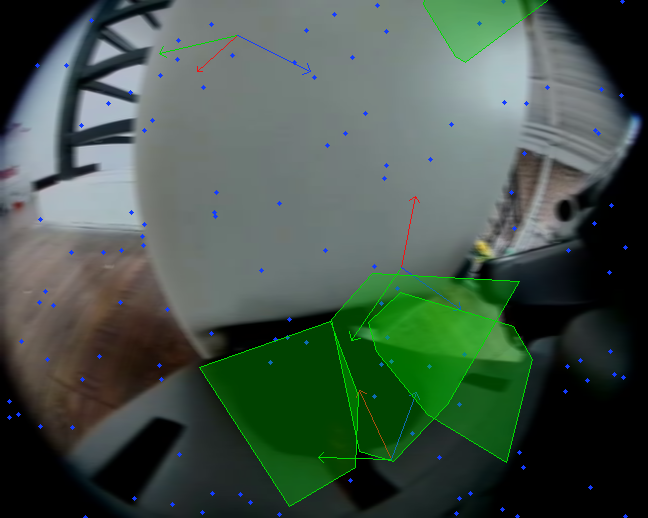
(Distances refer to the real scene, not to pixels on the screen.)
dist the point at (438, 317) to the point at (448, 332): 1.5 inches
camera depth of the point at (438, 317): 10.1 inches
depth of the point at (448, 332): 8.7 inches
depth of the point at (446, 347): 7.5 inches
